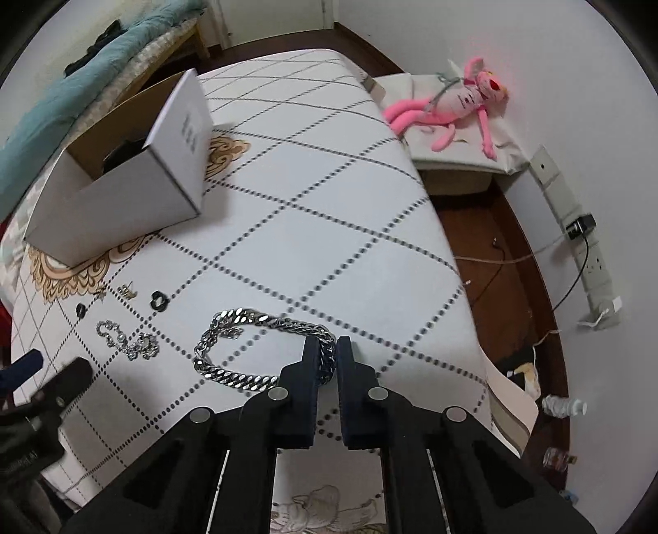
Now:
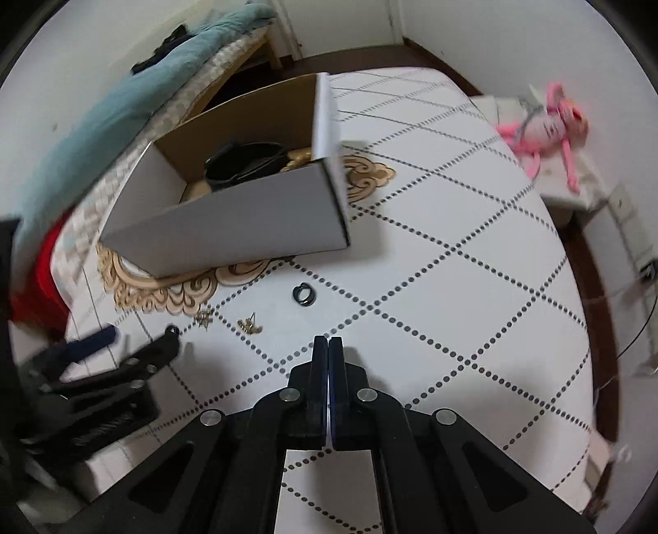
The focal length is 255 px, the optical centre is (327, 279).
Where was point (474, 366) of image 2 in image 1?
[304, 307]
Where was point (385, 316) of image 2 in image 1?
[222, 269]
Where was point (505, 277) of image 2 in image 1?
[341, 223]
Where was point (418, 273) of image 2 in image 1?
[252, 229]
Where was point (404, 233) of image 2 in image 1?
[246, 196]
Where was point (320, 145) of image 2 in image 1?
[152, 134]
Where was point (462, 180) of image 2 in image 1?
[311, 143]
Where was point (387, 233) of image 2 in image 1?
[232, 199]
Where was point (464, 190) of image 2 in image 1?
[312, 151]
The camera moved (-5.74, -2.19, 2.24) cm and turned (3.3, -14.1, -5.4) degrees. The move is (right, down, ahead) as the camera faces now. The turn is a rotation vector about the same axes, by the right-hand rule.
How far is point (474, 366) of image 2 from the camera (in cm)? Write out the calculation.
Match in image 1: (304, 307)
Lens distortion: too large to triangulate
Depth: about 11.1 cm
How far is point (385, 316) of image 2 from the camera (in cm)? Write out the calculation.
Match in image 1: (222, 269)
Lens distortion: too large to triangulate
Depth: about 13.4 cm
